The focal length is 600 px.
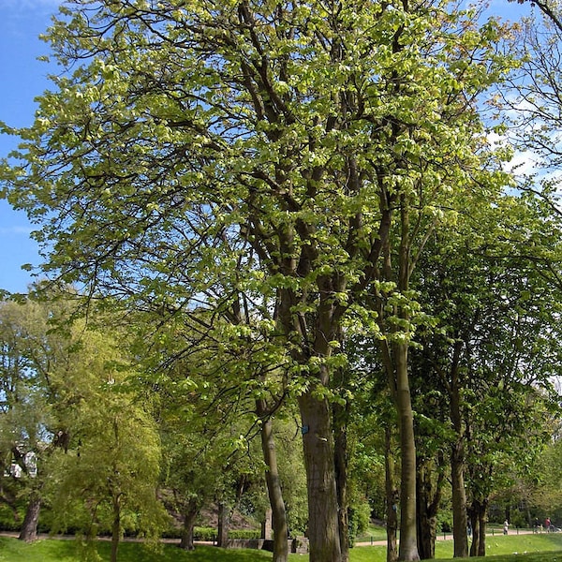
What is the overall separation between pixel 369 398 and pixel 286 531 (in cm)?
399

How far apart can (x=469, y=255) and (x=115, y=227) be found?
9.51m

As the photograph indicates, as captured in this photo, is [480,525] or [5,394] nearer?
[480,525]

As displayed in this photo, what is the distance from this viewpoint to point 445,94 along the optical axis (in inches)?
403

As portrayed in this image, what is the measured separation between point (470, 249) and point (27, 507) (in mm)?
22925

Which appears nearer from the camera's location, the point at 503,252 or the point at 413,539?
the point at 413,539

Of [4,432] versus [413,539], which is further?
[4,432]

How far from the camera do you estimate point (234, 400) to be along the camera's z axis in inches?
417

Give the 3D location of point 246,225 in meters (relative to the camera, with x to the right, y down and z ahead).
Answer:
(-0.56, -0.92, 9.85)

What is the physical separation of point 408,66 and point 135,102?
14.5 ft

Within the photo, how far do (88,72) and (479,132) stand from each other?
668 centimetres

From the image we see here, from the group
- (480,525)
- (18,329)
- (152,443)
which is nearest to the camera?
(152,443)

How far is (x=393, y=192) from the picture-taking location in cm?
942

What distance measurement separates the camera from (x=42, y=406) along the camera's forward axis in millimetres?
25828

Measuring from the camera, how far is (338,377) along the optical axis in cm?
1603

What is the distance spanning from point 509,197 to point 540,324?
4836 millimetres

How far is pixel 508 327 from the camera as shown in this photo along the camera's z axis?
53.0 feet

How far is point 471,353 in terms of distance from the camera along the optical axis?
16.5 m

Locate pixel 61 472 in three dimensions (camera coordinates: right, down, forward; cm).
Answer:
(-709, 618, 1925)

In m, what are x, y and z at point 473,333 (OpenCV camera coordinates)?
(5.24, 1.44, 16.25)

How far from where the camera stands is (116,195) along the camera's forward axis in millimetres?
10188

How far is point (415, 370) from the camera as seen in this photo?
16.7 m

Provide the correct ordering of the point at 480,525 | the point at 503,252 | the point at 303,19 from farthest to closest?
1. the point at 480,525
2. the point at 503,252
3. the point at 303,19
